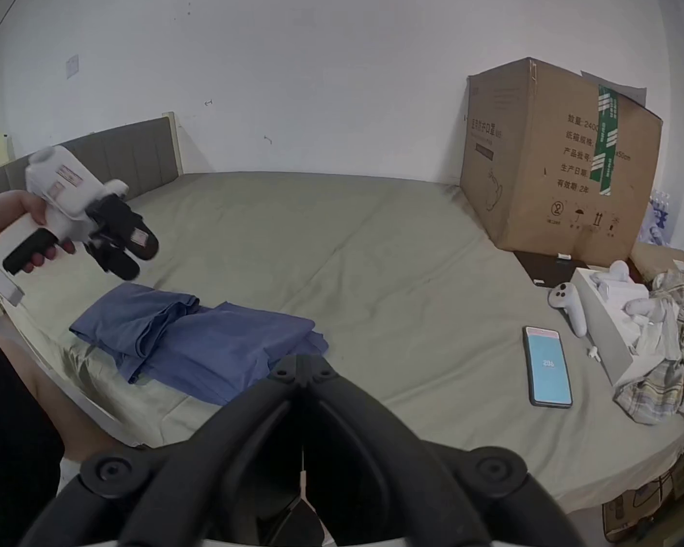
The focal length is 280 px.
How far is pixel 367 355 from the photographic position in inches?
15.34

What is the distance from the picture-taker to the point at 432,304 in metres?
0.483

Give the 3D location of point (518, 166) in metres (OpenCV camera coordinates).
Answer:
(0.441, -0.242, 0.556)

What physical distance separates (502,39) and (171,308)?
4.743 feet

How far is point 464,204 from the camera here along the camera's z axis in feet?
3.070

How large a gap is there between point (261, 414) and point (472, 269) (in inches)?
23.79

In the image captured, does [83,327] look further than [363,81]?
No

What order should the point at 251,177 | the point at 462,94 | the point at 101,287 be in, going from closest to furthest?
the point at 101,287
the point at 462,94
the point at 251,177

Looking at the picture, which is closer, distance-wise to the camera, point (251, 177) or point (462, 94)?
point (462, 94)

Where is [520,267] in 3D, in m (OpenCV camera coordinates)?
(0.442, -0.004, 0.598)

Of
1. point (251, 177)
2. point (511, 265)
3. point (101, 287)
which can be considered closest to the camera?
point (101, 287)

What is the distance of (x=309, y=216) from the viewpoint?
2.574ft

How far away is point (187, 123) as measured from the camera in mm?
1174

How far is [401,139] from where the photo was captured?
1094 millimetres

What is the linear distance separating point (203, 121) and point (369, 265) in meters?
1.240

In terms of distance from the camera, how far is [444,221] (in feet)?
2.611

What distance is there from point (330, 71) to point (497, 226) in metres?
0.916

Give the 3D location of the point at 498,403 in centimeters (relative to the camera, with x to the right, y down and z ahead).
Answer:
(21.7, 18.0, 31.8)

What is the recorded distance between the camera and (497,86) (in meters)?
0.621

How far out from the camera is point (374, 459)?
5.8cm

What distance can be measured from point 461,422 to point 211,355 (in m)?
0.321

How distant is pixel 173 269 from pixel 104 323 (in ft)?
0.805

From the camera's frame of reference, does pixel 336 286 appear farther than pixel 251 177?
No
